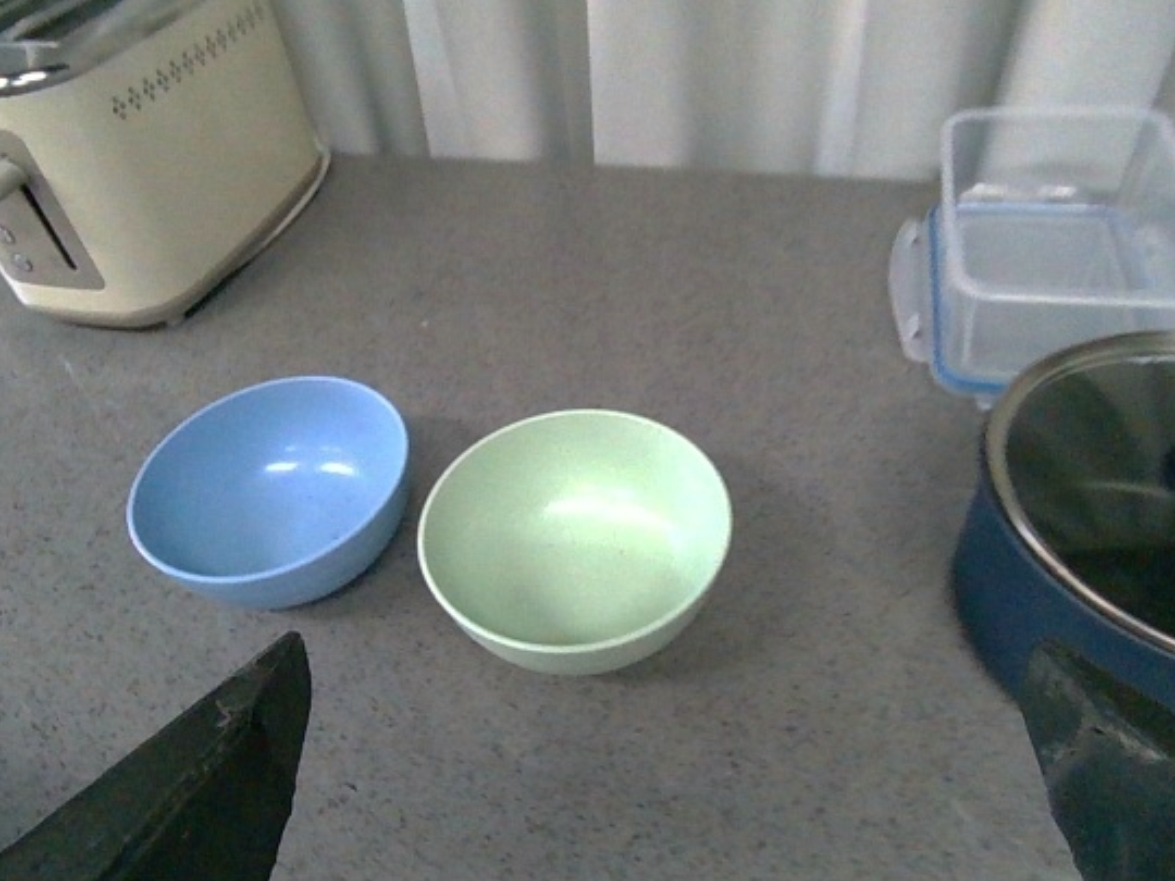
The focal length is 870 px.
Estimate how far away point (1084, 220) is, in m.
0.578
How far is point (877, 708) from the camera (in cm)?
35.1
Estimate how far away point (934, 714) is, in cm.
34.7
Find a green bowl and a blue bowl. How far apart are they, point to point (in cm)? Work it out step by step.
Green bowl: at (577, 529), depth ≈ 42.4 cm
Blue bowl: at (266, 501), depth ≈ 45.2 cm
Gap in the image plane ≈ 16.3 cm
Depth gap = 45.2 - 42.4 = 2.8 cm
Straight-line distance = √(gap in the image plane² + depth gap²) = √(16.3² + 2.8²) = 16.5 cm
